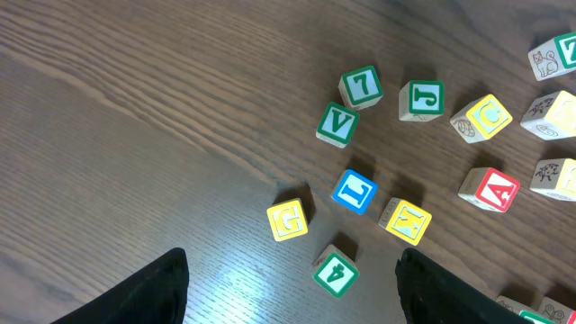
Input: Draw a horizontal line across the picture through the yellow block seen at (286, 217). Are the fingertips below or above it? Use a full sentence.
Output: In the picture, the fingertips are below the yellow block seen at (286, 217).
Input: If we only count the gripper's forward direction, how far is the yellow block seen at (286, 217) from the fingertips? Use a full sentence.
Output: The gripper's remaining advance to be level with the yellow block seen at (286, 217) is 13.7 centimetres.
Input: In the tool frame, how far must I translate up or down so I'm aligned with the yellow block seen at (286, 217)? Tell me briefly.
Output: You'd move 8.3 centimetres down.
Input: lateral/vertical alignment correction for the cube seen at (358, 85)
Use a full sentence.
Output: The horizontal and vertical correction to target the cube seen at (358, 85) is 6.1 centimetres to the right and 1.9 centimetres up.
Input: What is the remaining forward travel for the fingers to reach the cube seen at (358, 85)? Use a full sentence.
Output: The along-axis distance from the fingertips to the cube seen at (358, 85) works out to 19.1 centimetres.
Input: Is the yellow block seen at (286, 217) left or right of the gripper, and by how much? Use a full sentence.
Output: The lateral offset of the yellow block seen at (286, 217) from the gripper fingertips is 0.2 centimetres to the left.
